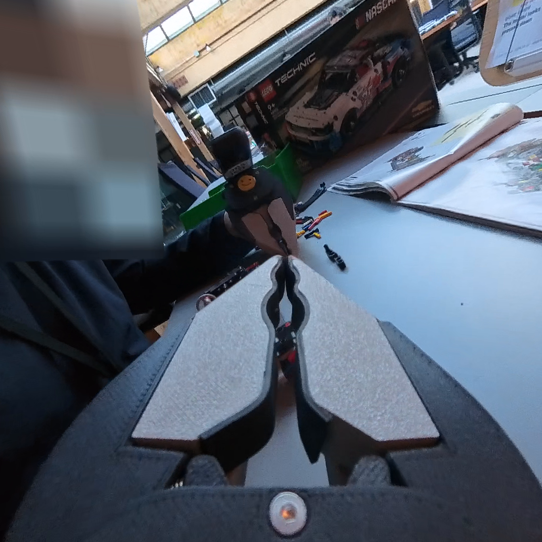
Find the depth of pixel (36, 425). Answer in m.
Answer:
0.287 m
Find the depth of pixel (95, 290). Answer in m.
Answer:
0.419 m
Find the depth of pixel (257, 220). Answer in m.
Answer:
0.446 m
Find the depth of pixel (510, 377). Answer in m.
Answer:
0.155 m
